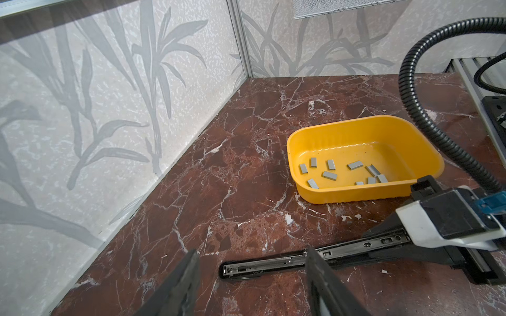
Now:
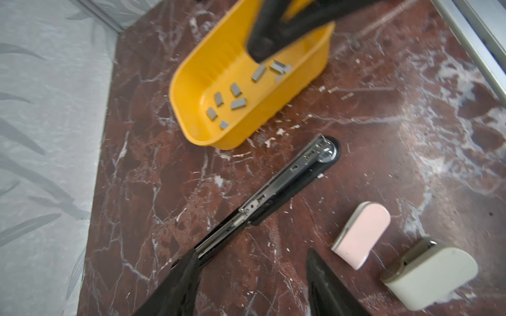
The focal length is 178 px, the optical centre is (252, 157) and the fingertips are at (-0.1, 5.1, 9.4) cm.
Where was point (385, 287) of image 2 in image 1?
out of view
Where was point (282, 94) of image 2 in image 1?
[374, 193]
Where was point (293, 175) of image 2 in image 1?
[365, 250]
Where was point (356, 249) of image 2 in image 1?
out of view
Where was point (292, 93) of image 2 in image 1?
[381, 197]
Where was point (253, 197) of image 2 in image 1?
[319, 249]
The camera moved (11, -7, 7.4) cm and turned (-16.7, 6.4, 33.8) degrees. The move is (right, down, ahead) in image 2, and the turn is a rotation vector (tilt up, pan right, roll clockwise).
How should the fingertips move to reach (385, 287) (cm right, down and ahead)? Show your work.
In image 1: out of view, so can't triangulate
Depth ≈ 17.8 cm
Right of the camera ≈ 13.4 cm
Down from the camera ≈ 12.2 cm
Offset = (right, down, depth) - fingertips = (13.4, 12.2, 17.8) - (-0.1, 5.1, 9.4) = (13.5, 7.1, 8.4) cm
Between the fingers? no
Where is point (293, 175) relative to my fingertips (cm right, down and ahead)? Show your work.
In image 1: (365, 250)
Lens distortion: small
Corrected for the turn = (365, 250) rotated by (16.7, -6.4, -33.8) degrees = (350, 128)
Disparity in x = 350 - 293 = 57 px
Pixels from centre = 350 - 252 = 98 px
Depth = (focal length × move right - pixels from centre × move ahead) / disparity = (178 × 11 - 98 × 7.4) / 57 = (1958 - 725.2) / 57 = 1232.8 / 57 = 21.6 cm
Right of the camera = (x - centre x) × depth / focal length = (293 - 252) × 21.6 / 178 = 5.0 cm
Down from the camera = (y - centre y) × depth / focal length = (175 - 157) × 21.6 / 178 = 2.2 cm
Offset = (right, down, depth) - fingertips = (5.0, 2.2, 21.6) - (-0.1, 5.1, 9.4) = (5.1, -2.9, 12.2) cm
Between the fingers? no
